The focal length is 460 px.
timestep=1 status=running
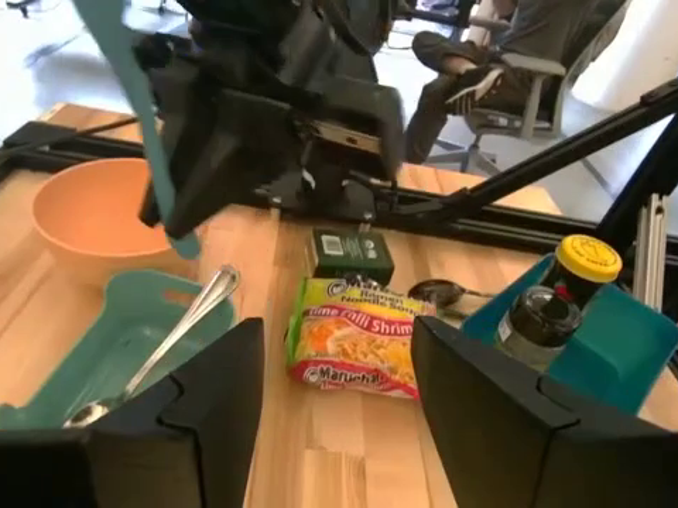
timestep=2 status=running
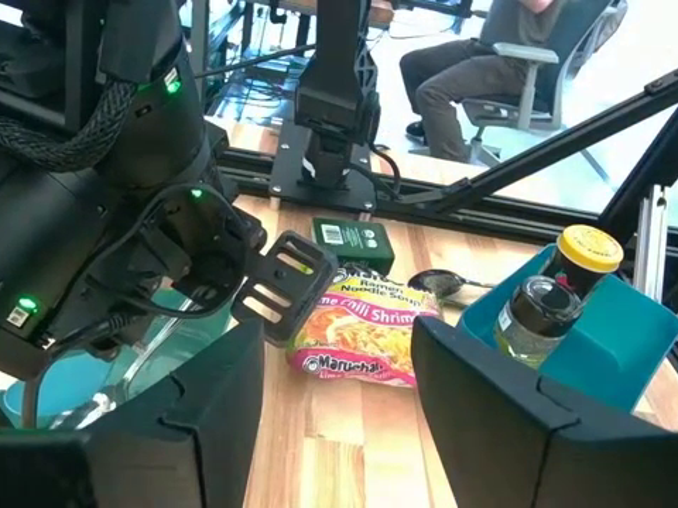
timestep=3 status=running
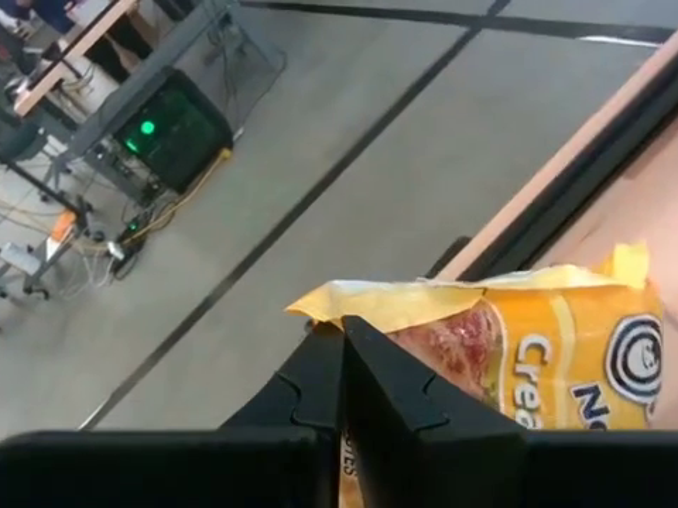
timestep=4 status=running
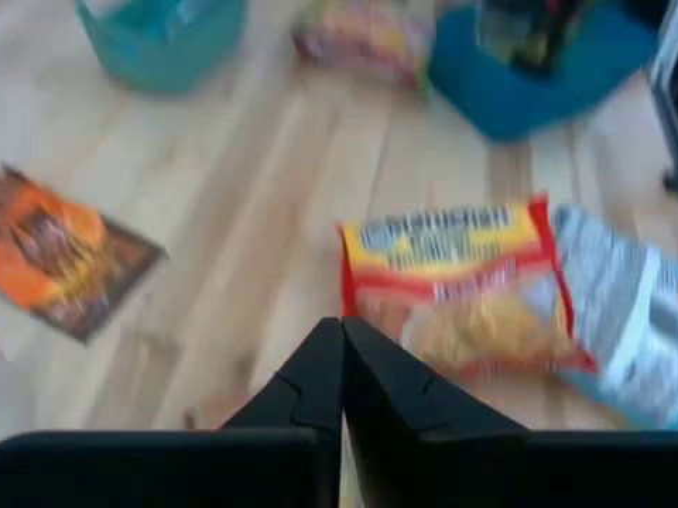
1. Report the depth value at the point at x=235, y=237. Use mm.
319 mm.
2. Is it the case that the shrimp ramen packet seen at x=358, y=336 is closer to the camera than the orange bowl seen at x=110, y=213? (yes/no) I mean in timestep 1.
Yes.
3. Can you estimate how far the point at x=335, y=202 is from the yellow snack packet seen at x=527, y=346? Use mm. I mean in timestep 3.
1753 mm.
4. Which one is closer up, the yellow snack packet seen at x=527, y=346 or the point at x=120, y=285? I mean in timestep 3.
The yellow snack packet seen at x=527, y=346.
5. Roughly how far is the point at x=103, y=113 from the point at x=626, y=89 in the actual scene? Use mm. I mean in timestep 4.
538 mm.
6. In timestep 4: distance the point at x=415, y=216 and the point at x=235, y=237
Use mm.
125 mm.
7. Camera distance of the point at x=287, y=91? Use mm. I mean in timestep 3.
2681 mm.
